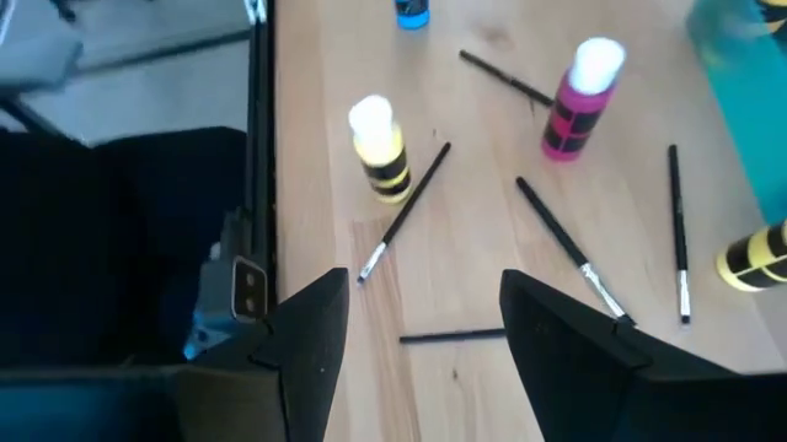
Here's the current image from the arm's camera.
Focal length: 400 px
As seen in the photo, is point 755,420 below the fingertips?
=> yes
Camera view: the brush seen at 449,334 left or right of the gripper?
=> right
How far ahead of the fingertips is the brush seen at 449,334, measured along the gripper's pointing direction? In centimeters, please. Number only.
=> 14.1
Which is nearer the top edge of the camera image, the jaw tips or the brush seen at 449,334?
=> the jaw tips
